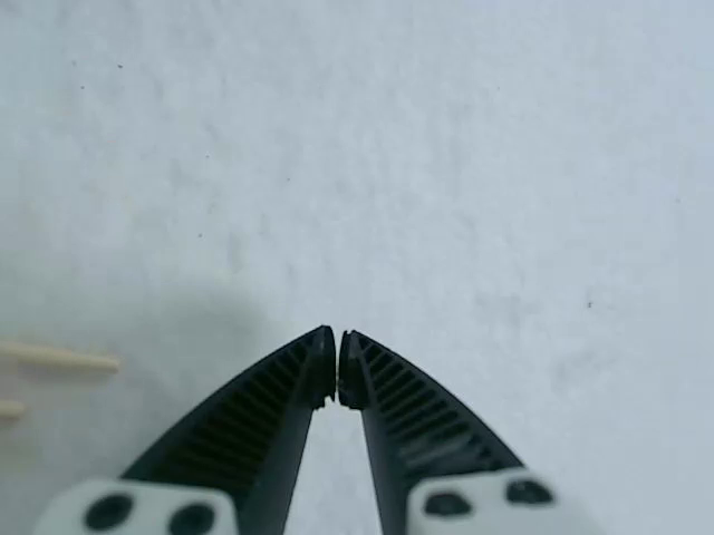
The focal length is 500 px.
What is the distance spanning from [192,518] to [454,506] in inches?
1.48

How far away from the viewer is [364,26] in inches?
7.91

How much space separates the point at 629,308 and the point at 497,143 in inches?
3.96

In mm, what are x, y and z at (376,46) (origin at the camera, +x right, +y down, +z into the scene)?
(3, -89, 202)

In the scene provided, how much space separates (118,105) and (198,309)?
0.07m

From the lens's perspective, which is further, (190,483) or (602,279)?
(602,279)

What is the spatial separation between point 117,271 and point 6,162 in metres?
0.04

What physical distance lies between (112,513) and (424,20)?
208mm

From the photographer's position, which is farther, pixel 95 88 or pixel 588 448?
pixel 588 448

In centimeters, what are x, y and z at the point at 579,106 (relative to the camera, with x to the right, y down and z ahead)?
(10.0, -7.7, 24.1)

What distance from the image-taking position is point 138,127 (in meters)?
0.16

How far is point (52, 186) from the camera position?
144 mm

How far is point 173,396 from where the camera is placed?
5.75 inches

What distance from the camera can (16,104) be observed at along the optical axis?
0.473ft

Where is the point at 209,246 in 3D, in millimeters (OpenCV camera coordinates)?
(-50, -7, 156)

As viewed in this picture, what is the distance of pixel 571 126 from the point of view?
0.24 m

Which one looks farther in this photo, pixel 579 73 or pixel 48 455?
pixel 579 73

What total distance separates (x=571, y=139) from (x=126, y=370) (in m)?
0.21

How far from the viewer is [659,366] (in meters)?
0.24

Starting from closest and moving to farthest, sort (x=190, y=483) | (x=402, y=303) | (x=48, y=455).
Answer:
(x=190, y=483) < (x=48, y=455) < (x=402, y=303)

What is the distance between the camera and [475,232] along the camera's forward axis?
0.21 m

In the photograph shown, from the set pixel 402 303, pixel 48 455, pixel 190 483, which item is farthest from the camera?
pixel 402 303

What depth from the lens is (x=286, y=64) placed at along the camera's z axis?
0.18m
